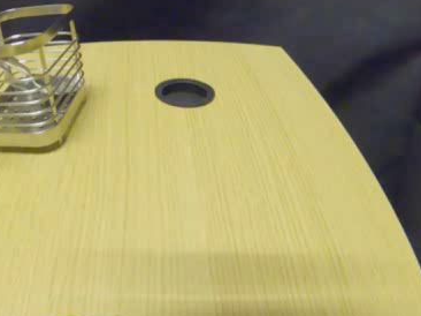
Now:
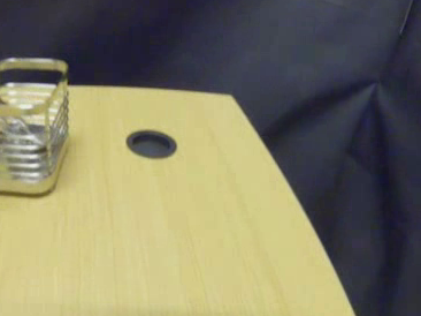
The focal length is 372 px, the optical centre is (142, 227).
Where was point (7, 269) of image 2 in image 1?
out of view
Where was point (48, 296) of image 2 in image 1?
[39, 263]
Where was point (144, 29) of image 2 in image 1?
out of view
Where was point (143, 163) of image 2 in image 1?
[173, 112]
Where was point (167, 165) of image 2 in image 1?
[201, 113]
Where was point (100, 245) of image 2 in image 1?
[111, 201]
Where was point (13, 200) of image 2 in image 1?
[17, 155]
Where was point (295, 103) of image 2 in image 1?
[355, 61]
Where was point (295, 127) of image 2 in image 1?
[357, 87]
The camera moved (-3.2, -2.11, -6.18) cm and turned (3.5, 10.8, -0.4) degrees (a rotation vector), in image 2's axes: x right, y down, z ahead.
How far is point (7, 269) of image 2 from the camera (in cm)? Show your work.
Match in image 1: out of view, so can't triangulate
Depth ≈ 26.8 cm
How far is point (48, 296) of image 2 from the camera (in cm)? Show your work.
Match in image 1: (39, 263)
Lens distortion: too large to triangulate
Depth ≈ 25.7 cm
